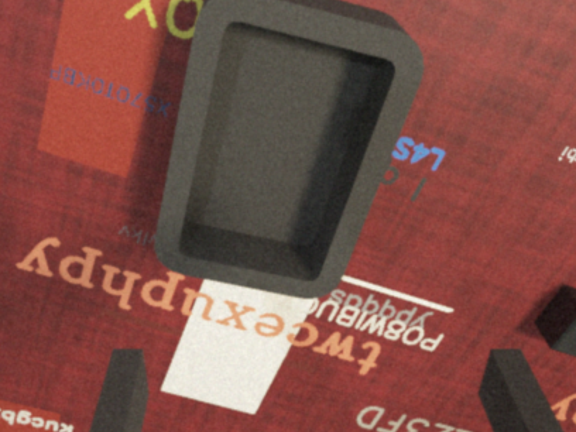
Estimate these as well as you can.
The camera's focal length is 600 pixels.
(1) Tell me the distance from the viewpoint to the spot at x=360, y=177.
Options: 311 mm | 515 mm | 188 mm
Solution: 188 mm
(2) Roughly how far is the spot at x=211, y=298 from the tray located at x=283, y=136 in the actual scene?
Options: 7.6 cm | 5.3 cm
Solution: 7.6 cm
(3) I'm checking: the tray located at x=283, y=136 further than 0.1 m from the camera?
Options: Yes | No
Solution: Yes
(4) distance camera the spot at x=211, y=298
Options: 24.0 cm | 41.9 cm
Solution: 24.0 cm
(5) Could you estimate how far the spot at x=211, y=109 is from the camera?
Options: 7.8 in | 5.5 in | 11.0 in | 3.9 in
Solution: 7.8 in
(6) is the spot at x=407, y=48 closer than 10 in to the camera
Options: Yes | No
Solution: Yes
